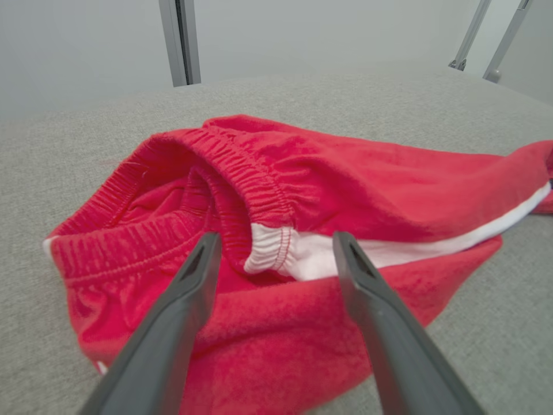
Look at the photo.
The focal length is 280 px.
Question: distance from the garment at (x=319, y=173) to the spot at pixel (x=272, y=219) (cm)? No need to be exact.
Answer: My estimate is 3 centimeters.

Question: At what distance from the camera does the garment at (x=319, y=173) appear (cm)? No need to be exact.
Answer: Looks like 13 centimeters.

Question: Determine whether the spot at pixel (x=231, y=26) is positioned farther from the camera than the spot at pixel (x=272, y=219). Write 1 for yes and 0 for no.
Answer: 1

